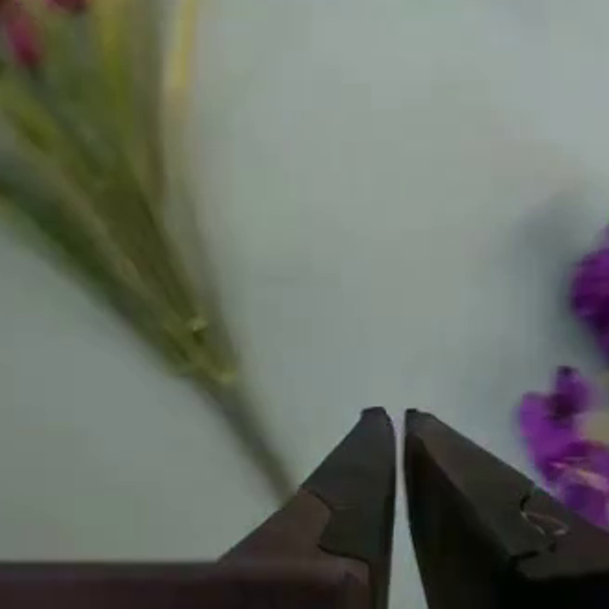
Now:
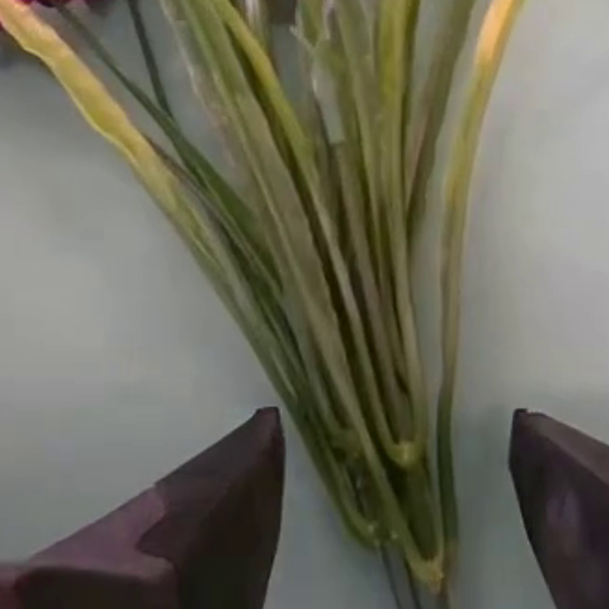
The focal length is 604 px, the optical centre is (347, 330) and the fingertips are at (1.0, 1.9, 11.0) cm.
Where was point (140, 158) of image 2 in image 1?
out of view
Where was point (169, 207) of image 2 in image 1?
out of view
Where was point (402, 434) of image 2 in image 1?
[188, 314]
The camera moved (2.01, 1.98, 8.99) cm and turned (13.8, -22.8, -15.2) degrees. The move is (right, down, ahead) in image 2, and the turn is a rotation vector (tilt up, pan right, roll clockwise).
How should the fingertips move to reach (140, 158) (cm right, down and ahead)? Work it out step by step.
Match in image 1: out of view, so can't triangulate
Depth by eye ≈ 12.1 cm
Right of the camera = (x − centre x) × depth ÷ focal length = (140 − 347) × 12.1 ÷ 604 = -4.1 cm
Down from the camera = (y − centre y) × depth ÷ focal length = (158 − 330) × 12.1 ÷ 604 = -3.4 cm
Offset = (right, down, depth) − fingertips = (-4.1, -3.4, 12.1) − (1.0, 1.9, 11.0) = (-5.1, -5.3, 1.1) cm
Is that point where the fingertips would close? no
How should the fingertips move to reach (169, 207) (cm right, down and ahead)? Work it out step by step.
Match in image 1: out of view, so can't triangulate
Depth by eye ≈ 12.0 cm
Right of the camera = (x − centre x) × depth ÷ focal length = (169 − 347) × 12.0 ÷ 604 = -3.5 cm
Down from the camera = (y − centre y) × depth ÷ focal length = (207 − 330) × 12.0 ÷ 604 = -2.4 cm
Offset = (right, down, depth) − fingertips = (-3.5, -2.4, 12.0) − (1.0, 1.9, 11.0) = (-4.5, -4.3, 1.0) cm
Is that point where the fingertips would close? no
